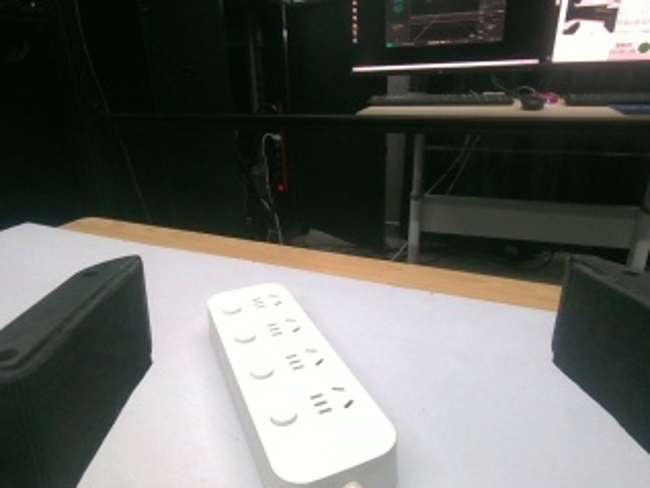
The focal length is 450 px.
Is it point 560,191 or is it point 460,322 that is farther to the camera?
point 560,191

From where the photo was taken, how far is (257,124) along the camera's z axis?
1.237 m

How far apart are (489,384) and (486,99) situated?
4.286 ft

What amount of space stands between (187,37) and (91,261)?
130.6cm

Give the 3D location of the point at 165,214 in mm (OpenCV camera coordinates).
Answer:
(-636, -119, 1740)

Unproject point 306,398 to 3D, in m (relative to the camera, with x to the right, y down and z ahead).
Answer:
(-0.011, 0.090, 0.259)

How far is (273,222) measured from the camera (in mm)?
2238

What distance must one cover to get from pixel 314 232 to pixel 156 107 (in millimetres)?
1086

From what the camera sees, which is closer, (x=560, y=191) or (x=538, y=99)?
(x=538, y=99)

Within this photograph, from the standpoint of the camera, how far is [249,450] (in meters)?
0.261

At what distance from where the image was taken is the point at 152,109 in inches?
59.76

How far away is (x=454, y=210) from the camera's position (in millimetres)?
1804

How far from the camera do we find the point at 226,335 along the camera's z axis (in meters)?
0.320

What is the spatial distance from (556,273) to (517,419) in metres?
1.944

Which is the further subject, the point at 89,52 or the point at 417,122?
the point at 89,52

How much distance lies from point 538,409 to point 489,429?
0.136 feet

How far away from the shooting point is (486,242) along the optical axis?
2130 millimetres

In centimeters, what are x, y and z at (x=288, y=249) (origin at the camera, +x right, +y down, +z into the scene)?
(-4.9, 0.7, 58.3)

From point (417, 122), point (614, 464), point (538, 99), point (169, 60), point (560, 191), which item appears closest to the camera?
point (614, 464)

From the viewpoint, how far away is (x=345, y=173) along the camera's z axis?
7.171ft

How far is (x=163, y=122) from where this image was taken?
4.389 feet

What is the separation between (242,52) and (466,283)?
1864mm

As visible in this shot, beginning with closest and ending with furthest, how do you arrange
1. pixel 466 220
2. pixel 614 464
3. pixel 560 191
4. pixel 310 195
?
pixel 614 464
pixel 466 220
pixel 560 191
pixel 310 195
